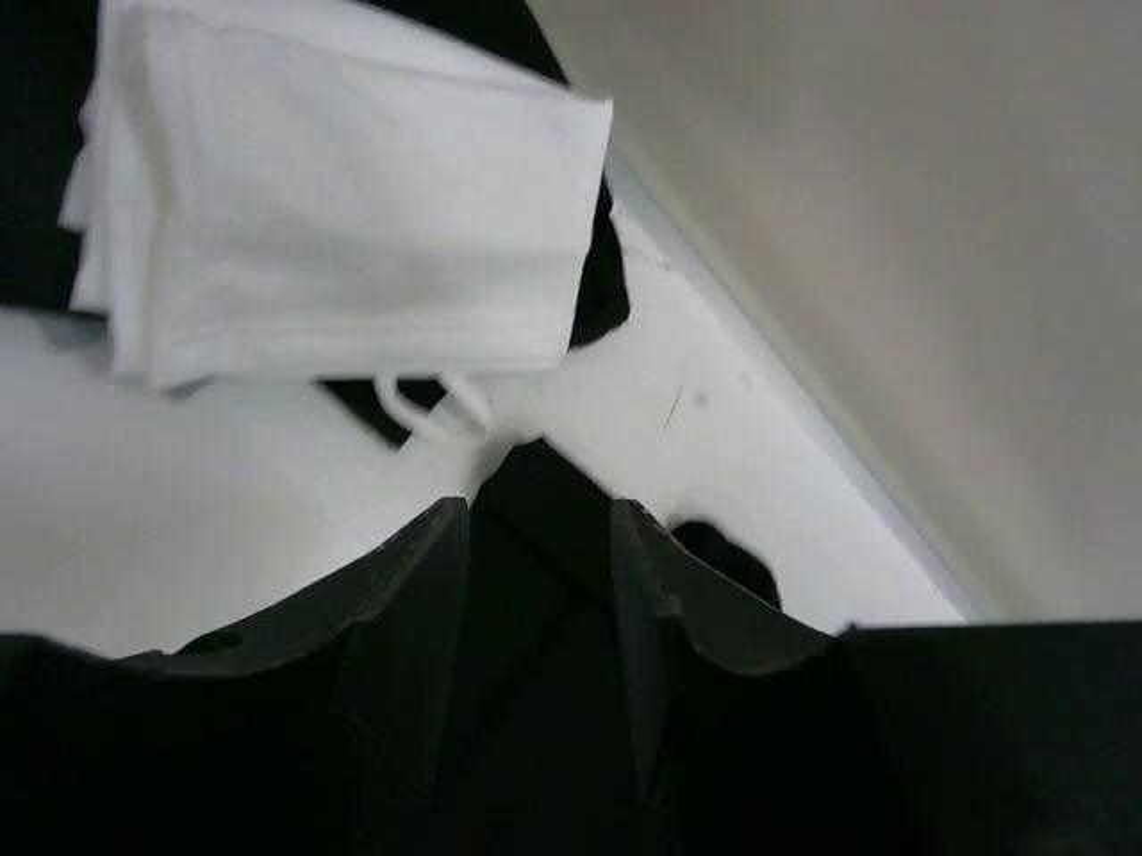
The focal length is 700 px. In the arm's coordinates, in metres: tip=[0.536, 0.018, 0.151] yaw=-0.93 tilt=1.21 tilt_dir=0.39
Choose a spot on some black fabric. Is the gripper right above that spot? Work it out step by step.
Black fabric: pixel (45, 34)
Where the gripper would land: (351, 558)
Offset right in the image ≈ -0.110 m
Offset up in the image ≈ 0.133 m
Image right, in the arm's axes = (cos(yaw), sin(yaw)) = (cos(-0.93), sin(-0.93)) = (0.598, -0.802)
Image up, in the arm's axes = (-sin(yaw), cos(yaw)) = (0.802, 0.598)
Move = offset right × image right + offset up × image up = -0.110 × (0.598, -0.802) + 0.133 × (0.802, 0.598) = (0.041, 0.168) m
Target = tip + move = (0.536, 0.018) + (0.041, 0.168) = (0.577, 0.186) m
Distance to move = √(0.041² + 0.168²) = 0.173 m
Lined up (within 0.02 m)? 0.173 ≥ 0.02, so no
